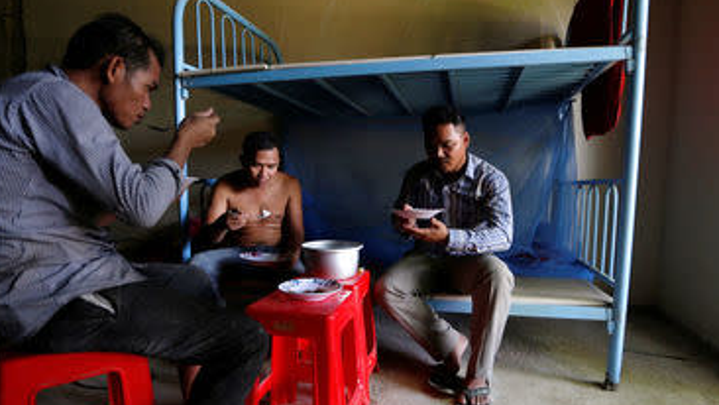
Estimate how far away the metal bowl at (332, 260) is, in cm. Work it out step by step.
Endpoints: (301, 258), (360, 258)
Physical span ~ 23.4 cm
Span in pixels = 360 - 301 = 59 px
Focal length ~ 400 px
Depth = focal length * physical span / span in pixels = 400 * 23.4 / 59 = 158.6 cm
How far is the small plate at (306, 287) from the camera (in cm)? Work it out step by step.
Endpoints: (277, 289), (342, 289)
Physical span ~ 23.4 cm
Span in pixels = 342 - 277 = 65 px
Depth = focal length * physical span / span in pixels = 400 * 23.4 / 65 = 144.0 cm
